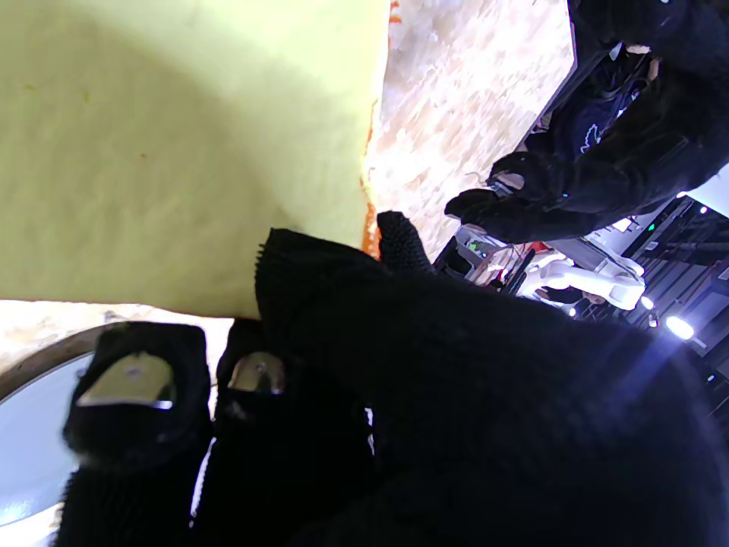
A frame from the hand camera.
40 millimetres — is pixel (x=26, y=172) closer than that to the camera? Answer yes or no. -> No.
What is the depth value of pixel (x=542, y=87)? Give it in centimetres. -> 65.7 centimetres.
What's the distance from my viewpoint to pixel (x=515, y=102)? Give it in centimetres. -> 60.5 centimetres.
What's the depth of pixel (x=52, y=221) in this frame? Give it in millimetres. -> 92 millimetres.
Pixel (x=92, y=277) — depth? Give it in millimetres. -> 93 millimetres.
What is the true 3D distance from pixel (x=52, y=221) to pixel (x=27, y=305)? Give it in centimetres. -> 16.9 centimetres.
